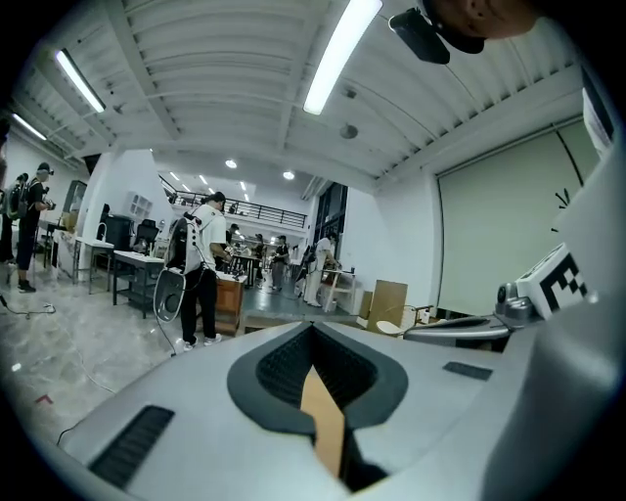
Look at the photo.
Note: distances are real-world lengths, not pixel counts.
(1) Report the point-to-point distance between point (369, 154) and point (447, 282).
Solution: 215cm
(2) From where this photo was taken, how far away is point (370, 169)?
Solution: 241cm
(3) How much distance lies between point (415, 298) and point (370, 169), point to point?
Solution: 226cm
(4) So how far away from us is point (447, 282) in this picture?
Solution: 143cm
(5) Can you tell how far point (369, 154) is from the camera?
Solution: 203cm
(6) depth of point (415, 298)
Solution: 164cm
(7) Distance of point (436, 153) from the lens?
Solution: 138cm
